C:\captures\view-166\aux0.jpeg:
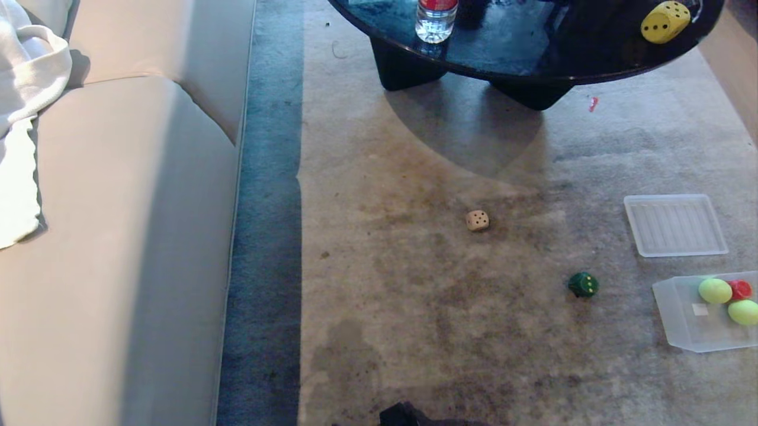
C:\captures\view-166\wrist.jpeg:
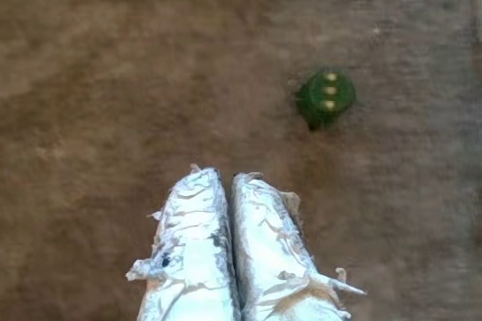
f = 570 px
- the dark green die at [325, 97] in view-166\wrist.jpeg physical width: 6.5cm
